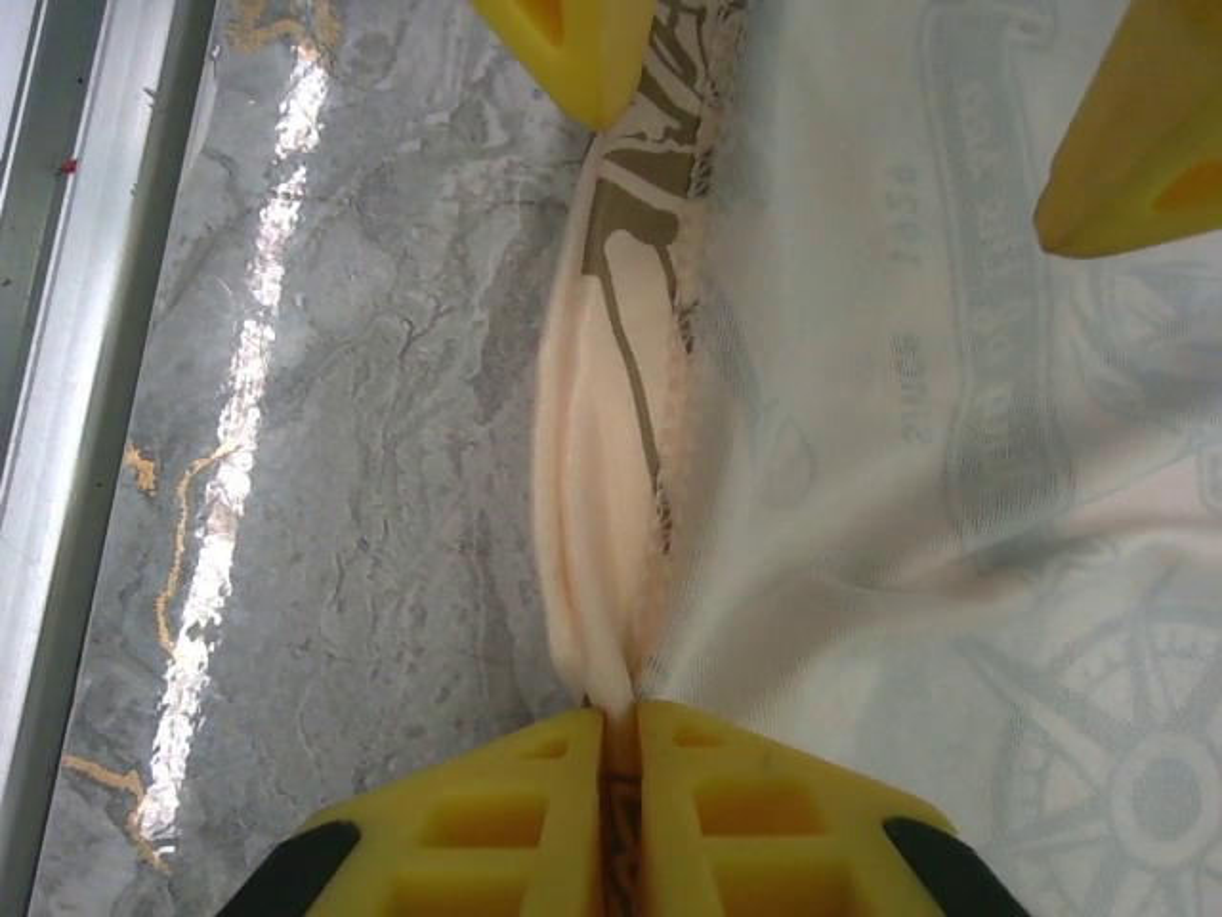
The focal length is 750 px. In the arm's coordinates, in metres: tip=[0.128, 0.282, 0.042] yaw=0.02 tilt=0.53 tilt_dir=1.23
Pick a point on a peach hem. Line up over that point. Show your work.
Peach hem: at (602, 556)
Spot straight below the gripper: (587, 687)
Offset right in the image ≈ 0.001 m
Offset up in the image ≈ 0.022 m
Image right, in the arm's axes = (cos(yaw), sin(yaw)) = (cos(0.02), sin(0.02)) = (1.000, 0.020)
Image up, in the arm's axes = (-sin(yaw), cos(yaw)) = (-0.020, 1.000)
Move = offset right · image right + offset up · image up = 0.001 · (1.000, 0.020) + 0.022 · (-0.020, 1.000) = (0.001, 0.022) m
Target = tip + move = (0.128, 0.282) + (0.001, 0.022) = (0.129, 0.304) m
Length of the move = √(0.001² + 0.022²) = 0.022 m
Lined up to begin with (within 0.02 m)? 0.022 ≥ 0.02, so no
